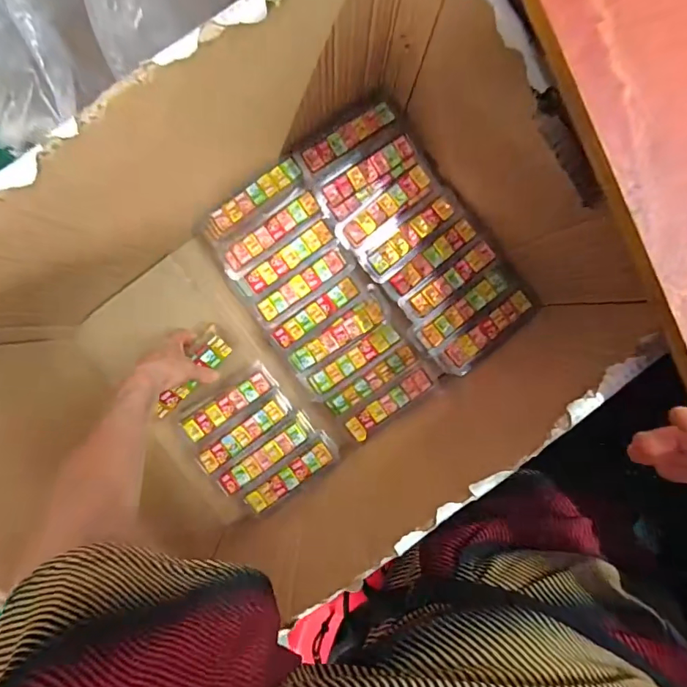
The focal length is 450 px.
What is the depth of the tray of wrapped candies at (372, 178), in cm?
54.9
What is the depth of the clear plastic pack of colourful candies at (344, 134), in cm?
53.8
